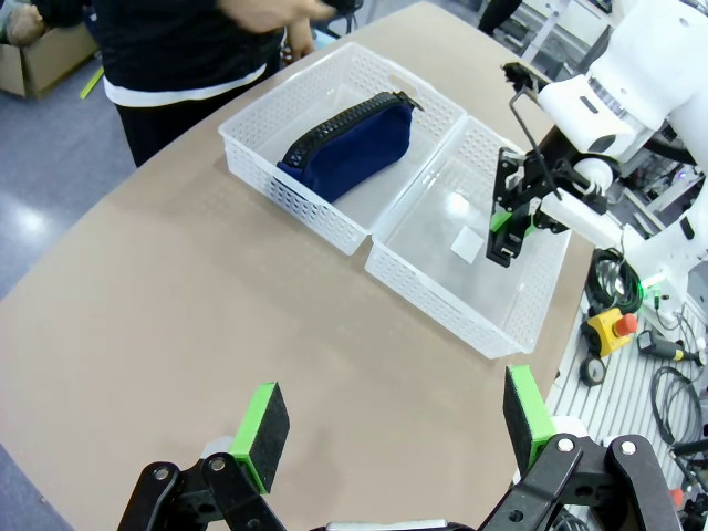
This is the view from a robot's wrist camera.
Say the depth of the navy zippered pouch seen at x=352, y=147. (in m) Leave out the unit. 0.473
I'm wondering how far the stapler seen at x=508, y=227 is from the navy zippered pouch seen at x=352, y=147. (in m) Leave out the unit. 0.210
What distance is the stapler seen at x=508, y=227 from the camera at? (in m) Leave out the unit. 0.448
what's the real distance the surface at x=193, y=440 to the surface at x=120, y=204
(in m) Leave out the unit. 0.291
